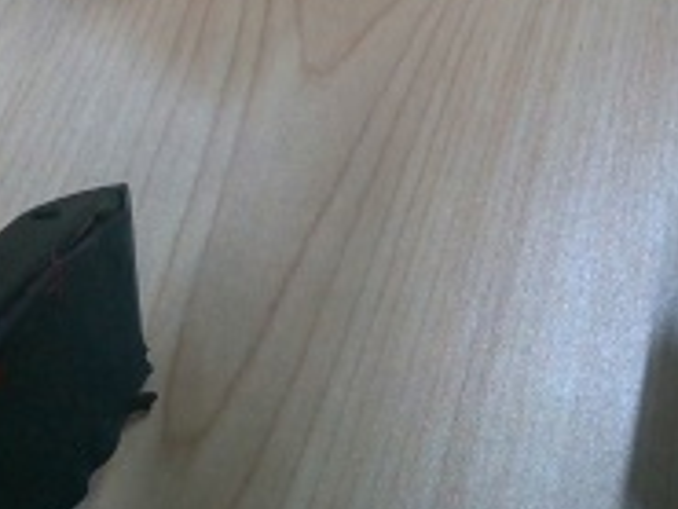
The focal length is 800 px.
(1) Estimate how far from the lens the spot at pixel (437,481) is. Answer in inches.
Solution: It's roughly 3.8in from the lens.
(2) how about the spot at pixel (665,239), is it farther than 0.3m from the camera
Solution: No.
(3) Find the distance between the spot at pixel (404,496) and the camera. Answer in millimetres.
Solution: The spot at pixel (404,496) sits about 96mm away.
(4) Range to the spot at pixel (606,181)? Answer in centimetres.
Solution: 11.4cm.
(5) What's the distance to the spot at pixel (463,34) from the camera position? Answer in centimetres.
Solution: It's 12.5cm away.
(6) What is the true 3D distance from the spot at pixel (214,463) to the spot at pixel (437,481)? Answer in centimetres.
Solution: Straight line: 2.7cm.
